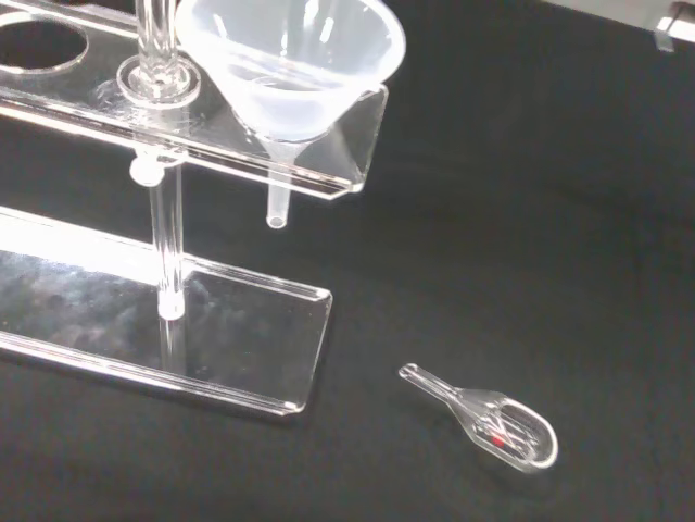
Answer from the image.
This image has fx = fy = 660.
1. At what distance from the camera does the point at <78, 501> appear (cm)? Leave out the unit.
36
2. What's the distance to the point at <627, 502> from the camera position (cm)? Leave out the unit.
41
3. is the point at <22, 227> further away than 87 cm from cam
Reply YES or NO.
NO.
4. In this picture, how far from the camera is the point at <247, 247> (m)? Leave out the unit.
0.48
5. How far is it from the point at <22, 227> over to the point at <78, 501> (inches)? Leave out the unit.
8
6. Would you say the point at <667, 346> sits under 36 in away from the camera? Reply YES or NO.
YES.
